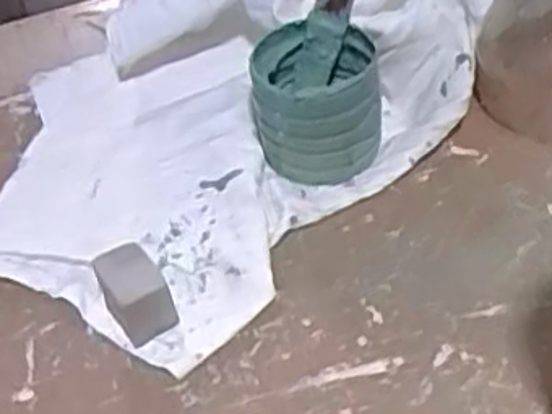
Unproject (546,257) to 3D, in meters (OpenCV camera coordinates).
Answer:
(0.134, 0.025, 0.440)

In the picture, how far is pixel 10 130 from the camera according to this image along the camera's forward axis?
557 millimetres

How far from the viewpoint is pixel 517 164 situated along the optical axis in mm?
480

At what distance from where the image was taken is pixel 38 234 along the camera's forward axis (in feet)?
1.572

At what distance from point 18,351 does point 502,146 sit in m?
0.274

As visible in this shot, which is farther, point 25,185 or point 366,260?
point 25,185

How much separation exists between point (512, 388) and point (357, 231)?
0.115m

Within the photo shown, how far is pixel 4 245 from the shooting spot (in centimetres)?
47.8

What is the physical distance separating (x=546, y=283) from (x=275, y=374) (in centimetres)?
13.7

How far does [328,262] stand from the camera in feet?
1.489

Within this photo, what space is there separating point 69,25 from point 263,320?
317mm

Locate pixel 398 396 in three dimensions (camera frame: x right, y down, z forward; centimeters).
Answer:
(5.5, 8.5, 40.0)

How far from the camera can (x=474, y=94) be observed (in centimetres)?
49.7

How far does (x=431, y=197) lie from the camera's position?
0.476 metres

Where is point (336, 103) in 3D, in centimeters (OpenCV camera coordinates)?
(3.0, -5.1, 44.1)

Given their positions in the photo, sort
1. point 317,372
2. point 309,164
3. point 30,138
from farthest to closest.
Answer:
point 30,138 → point 309,164 → point 317,372

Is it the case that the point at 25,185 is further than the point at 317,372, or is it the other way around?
the point at 25,185

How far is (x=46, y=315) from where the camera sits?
45.7cm

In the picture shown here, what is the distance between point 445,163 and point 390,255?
69mm

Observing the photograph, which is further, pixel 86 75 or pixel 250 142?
pixel 86 75

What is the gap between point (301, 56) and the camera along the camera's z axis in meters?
0.484

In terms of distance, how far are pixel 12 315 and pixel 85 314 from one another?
4.1 cm

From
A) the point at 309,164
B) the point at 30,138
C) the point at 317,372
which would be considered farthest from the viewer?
the point at 30,138
